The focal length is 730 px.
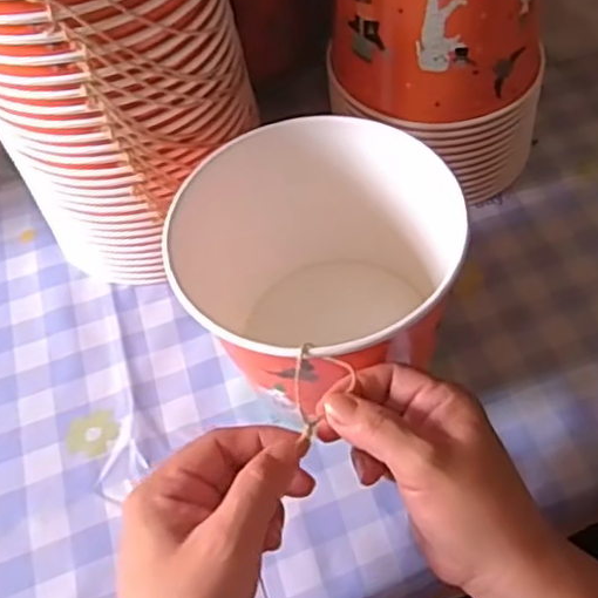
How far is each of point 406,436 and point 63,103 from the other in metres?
0.26

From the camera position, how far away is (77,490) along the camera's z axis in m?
0.48

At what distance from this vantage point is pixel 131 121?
0.43 metres

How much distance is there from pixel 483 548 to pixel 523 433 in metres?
0.15

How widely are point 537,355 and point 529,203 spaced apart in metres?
0.14

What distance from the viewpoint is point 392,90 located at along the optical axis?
48.6cm

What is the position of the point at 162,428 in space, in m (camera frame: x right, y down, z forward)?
(-0.083, 0.080, 0.498)

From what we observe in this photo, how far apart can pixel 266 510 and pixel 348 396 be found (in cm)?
6.5

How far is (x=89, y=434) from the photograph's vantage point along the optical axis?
50.4 cm

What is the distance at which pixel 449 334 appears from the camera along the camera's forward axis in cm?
50.1

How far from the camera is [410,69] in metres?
0.47

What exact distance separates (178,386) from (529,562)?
10.55 inches

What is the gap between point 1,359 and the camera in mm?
547

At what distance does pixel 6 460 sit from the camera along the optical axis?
0.50m

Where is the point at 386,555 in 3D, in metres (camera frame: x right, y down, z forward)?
(0.054, 0.146, 0.434)

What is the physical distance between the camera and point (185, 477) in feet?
1.14

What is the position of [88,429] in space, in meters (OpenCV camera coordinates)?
(-0.129, 0.081, 0.506)
